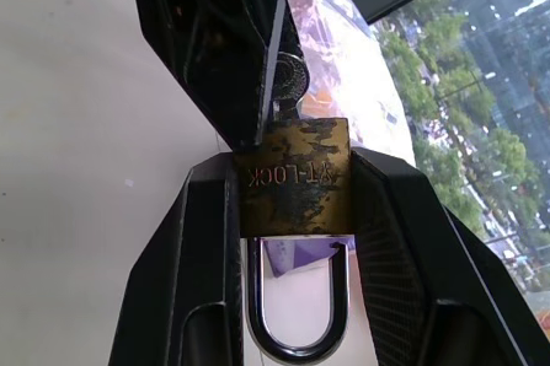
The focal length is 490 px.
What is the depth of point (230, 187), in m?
0.09
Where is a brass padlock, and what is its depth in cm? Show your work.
Location: (294, 179)
Endpoints: (292, 120), (295, 234)
Apparent size = sqrt((295 - 292)^2 + (234 - 120)^2) = 114 px
Actual size ≈ 2.2 cm
Distance from the camera = focal length * actual size / apparent size = 490 * 2.2 / 114 = 9.5 cm
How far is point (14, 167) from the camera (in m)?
0.23
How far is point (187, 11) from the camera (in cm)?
9.2
